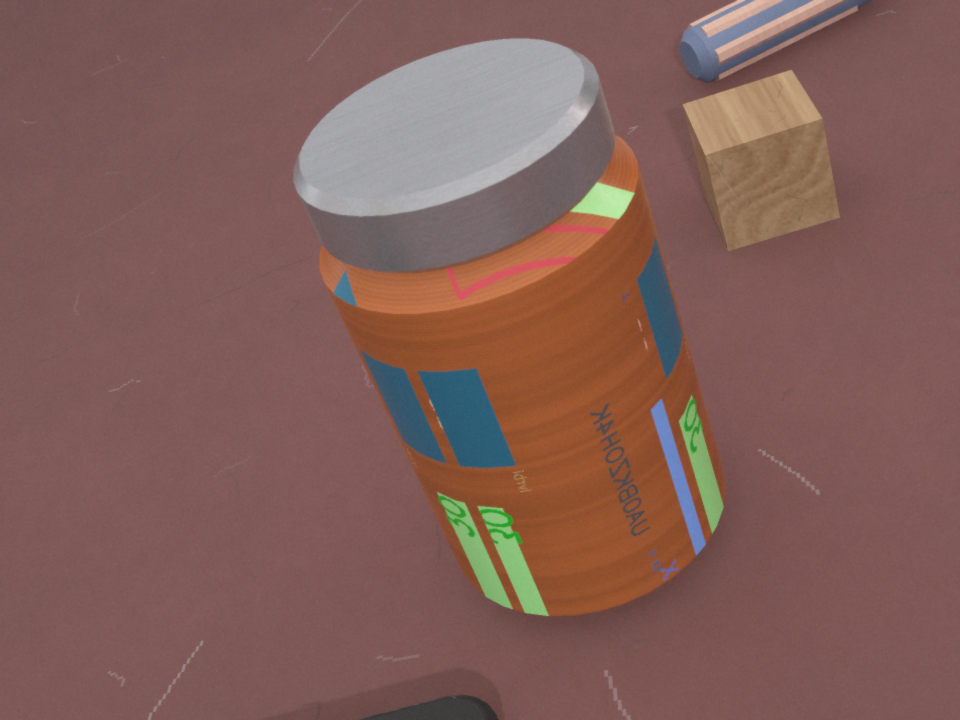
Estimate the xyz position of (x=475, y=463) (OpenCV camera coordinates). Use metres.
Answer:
(-0.001, 0.019, 0.230)

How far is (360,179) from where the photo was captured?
208mm

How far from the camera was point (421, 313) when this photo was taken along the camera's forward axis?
209 millimetres

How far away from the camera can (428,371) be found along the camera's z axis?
21.8 centimetres

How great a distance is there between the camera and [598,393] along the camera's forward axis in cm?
22.2

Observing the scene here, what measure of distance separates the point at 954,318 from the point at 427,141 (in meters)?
0.146

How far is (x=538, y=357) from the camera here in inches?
8.41

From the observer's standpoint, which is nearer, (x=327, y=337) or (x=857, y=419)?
(x=857, y=419)

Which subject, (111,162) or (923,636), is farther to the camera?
(111,162)

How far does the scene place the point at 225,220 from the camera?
0.452 m

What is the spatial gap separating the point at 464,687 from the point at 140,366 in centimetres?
18.2

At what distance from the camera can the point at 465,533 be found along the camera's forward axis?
0.249 meters

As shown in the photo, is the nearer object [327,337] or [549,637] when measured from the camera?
[549,637]

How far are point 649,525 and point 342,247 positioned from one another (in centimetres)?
8.0

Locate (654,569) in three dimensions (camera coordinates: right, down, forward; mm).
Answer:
(34, 41, 248)

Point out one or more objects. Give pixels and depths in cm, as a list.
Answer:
- block [762,159]: 32.6 cm

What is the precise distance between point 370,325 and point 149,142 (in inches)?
13.63

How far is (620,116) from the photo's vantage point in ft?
1.377
